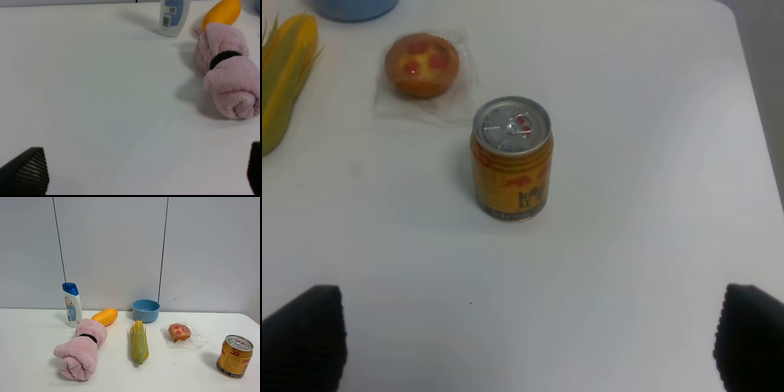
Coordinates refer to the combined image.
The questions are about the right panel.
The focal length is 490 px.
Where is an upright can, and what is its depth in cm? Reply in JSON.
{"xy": [512, 159], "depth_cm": 35.9}
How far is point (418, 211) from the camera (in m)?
0.430
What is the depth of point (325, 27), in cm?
56.6
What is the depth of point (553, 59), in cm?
54.6
